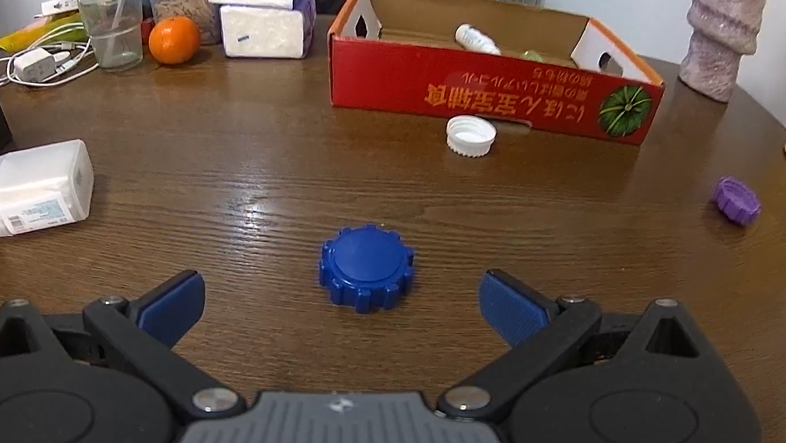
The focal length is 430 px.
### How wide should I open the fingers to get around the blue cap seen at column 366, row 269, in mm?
Roughly 51 millimeters

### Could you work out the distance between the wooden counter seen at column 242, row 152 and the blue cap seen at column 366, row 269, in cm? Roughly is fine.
Roughly 16 centimeters

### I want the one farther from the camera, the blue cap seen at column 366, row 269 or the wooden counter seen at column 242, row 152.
The wooden counter

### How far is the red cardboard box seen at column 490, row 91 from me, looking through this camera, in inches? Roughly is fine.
Roughly 14 inches

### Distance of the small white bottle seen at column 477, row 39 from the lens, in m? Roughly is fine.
Roughly 0.50 meters

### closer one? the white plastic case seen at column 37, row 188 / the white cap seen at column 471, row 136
The white plastic case

